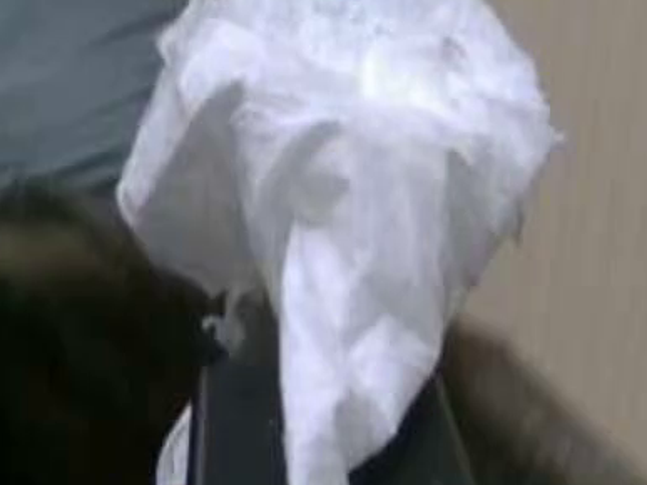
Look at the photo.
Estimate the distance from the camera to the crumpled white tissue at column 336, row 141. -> 12.3 cm
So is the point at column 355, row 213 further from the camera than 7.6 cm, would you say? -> Yes
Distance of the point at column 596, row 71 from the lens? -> 84.2 cm
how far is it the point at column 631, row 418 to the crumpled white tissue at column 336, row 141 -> 79.4 cm
